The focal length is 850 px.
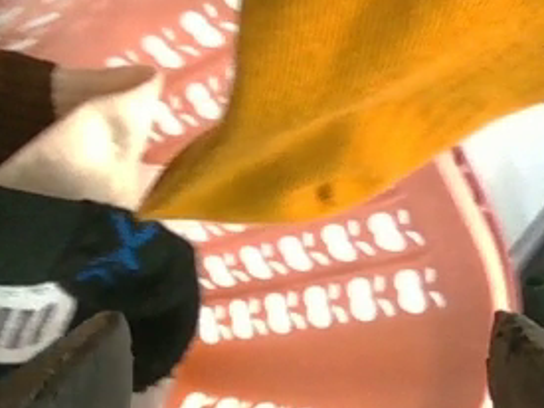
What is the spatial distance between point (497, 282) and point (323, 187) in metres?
0.143

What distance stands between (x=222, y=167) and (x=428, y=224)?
0.148 metres

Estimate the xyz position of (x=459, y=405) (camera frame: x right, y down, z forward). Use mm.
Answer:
(61, 65, 271)

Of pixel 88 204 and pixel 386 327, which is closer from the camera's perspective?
pixel 88 204

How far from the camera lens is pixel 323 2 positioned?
0.407ft

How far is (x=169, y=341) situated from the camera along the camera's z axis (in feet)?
0.930

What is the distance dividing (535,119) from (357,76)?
1.650 feet

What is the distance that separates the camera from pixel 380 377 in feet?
0.984

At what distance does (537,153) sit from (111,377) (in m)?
0.508

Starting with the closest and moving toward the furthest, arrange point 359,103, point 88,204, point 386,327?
point 359,103 < point 88,204 < point 386,327

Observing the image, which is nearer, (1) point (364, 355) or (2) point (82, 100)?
(2) point (82, 100)

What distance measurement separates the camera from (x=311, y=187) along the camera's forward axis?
14.7 centimetres

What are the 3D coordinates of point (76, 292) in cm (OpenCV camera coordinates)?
(-6.2, 2.8, 27.4)

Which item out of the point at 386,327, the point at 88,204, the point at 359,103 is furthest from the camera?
the point at 386,327

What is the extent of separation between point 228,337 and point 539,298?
23.5 cm

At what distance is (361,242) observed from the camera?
30.1cm

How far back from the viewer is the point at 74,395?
113 mm

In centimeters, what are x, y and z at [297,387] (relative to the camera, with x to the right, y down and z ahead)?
(1.0, 7.1, 32.9)

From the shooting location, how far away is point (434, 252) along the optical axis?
0.926 feet

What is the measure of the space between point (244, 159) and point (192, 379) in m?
0.248

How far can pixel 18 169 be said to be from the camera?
268 millimetres

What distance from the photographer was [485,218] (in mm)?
274
